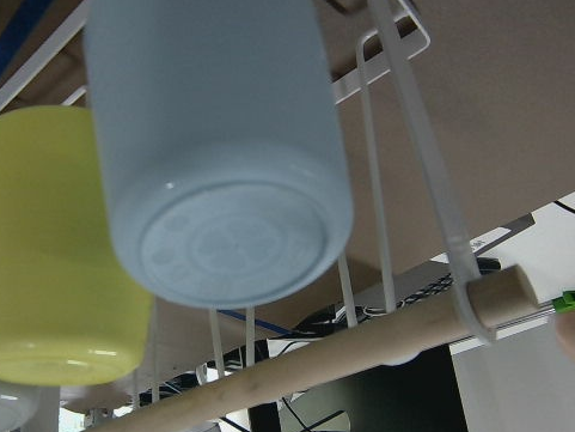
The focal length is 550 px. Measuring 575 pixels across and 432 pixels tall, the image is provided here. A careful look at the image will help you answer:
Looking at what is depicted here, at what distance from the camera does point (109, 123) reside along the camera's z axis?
5.34 inches

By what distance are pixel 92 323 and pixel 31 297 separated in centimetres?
2.0

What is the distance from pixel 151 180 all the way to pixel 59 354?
0.077 m

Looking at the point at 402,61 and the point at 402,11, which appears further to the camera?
the point at 402,11

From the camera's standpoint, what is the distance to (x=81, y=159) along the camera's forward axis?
17.8 centimetres

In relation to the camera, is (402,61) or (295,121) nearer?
(295,121)

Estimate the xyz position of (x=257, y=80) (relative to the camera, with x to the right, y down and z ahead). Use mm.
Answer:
(-7, -31, 129)

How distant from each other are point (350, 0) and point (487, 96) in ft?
0.395

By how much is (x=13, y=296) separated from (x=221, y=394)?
7.6 centimetres

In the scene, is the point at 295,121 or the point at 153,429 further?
the point at 153,429

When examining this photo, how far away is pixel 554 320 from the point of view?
3.414ft

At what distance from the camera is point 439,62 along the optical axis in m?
0.311

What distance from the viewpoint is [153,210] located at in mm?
126

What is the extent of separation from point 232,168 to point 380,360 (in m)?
0.081

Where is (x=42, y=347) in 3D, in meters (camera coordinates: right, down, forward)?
(-0.074, 0.040, 0.162)

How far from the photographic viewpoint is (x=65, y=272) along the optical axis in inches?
6.59

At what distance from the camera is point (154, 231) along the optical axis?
0.428 ft

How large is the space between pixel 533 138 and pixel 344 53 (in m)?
0.168

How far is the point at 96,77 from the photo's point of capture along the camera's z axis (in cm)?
14.3

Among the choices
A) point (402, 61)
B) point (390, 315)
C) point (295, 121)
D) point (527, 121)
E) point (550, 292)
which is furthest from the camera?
point (550, 292)

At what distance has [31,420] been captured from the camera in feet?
0.853

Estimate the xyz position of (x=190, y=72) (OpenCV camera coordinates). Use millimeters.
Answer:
(-22, -33, 127)

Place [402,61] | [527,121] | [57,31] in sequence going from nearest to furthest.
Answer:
1. [402,61]
2. [57,31]
3. [527,121]
